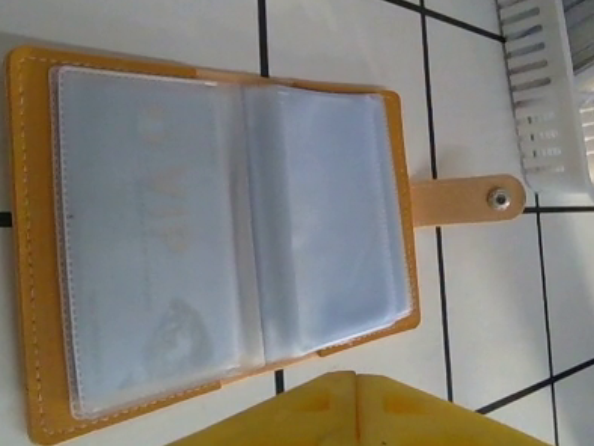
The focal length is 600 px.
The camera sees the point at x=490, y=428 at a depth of 2.9 in.
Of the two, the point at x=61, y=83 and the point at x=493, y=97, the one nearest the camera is the point at x=61, y=83.
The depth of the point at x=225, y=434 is 2.9 in.
